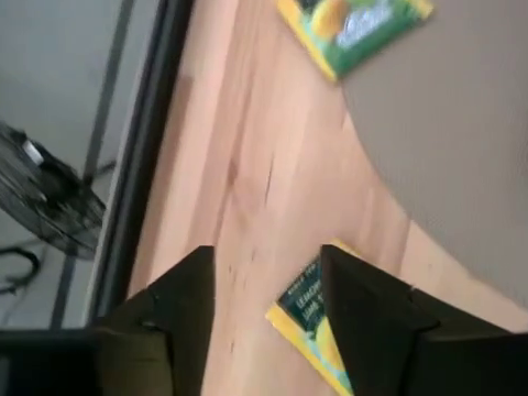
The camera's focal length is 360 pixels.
Down or up: in the picture, where is the lemon tea packet at column 345, row 29 compared with the yellow-green packet at column 296, row 317?
=> up
Are my jaws positioned on the left of the yellow-green packet at column 296, row 317?
=> yes
If I nudge the gripper to the left, will it move toward the lemon tea packet at column 345, row 29?
=> no
Would the gripper's fingertips be past the lemon tea packet at column 345, row 29 after a 9.5 centimetres push forward?
=> no
